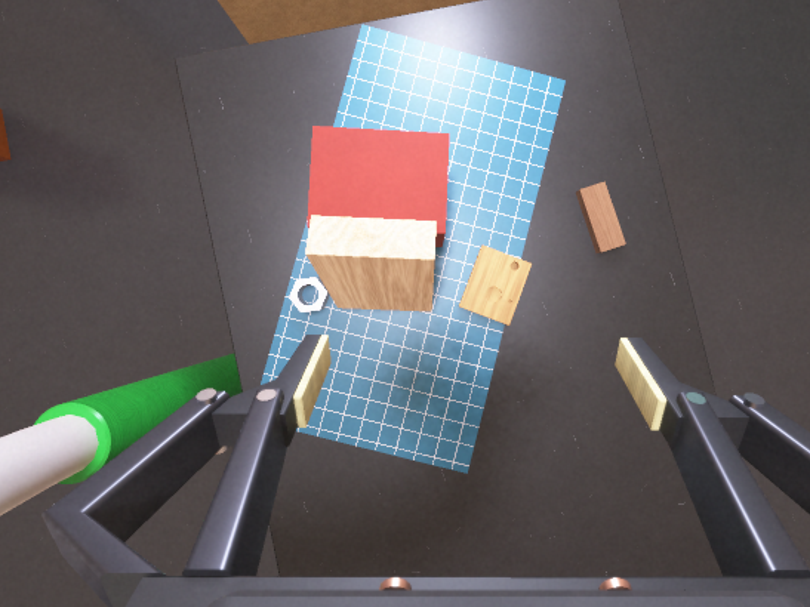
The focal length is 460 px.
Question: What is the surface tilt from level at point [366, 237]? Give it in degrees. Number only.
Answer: 18

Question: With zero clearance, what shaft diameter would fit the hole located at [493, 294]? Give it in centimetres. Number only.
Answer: 1.9

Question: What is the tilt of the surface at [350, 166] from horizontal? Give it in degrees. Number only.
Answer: 0

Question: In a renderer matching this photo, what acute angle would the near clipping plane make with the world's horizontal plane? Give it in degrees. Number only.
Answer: 3

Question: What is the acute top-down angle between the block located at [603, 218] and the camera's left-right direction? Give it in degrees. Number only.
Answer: 72

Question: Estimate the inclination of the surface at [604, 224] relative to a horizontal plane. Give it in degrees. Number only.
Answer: 0

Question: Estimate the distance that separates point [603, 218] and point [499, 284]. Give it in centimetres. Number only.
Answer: 15.0

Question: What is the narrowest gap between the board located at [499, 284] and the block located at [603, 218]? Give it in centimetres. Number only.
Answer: 8.3

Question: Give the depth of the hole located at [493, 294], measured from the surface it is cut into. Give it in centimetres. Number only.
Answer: 0.5

